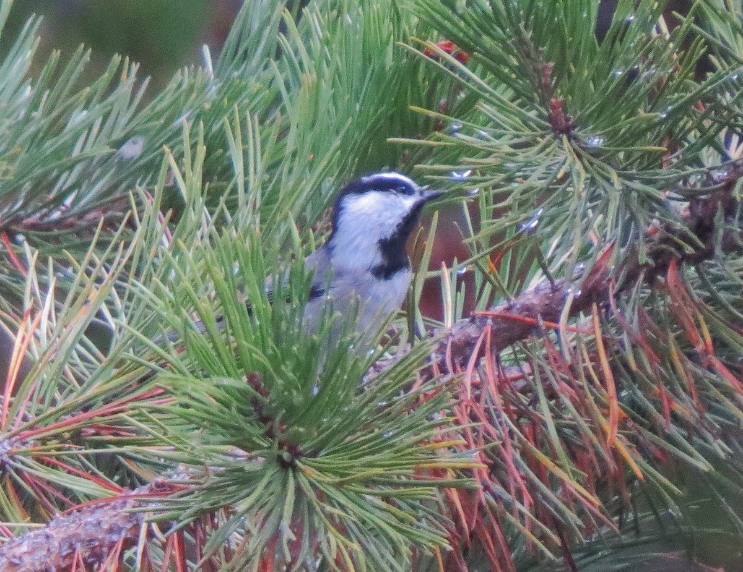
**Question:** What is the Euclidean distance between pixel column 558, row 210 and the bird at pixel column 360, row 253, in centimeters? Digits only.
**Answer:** 20.4

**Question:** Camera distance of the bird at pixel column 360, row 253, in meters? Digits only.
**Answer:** 0.543

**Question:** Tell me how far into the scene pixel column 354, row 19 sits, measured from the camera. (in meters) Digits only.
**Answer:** 0.406

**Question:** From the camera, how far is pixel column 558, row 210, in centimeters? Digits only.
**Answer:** 34.6

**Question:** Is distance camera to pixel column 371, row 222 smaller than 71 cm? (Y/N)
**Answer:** Y.

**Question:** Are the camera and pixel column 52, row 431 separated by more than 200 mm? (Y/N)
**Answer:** Y.

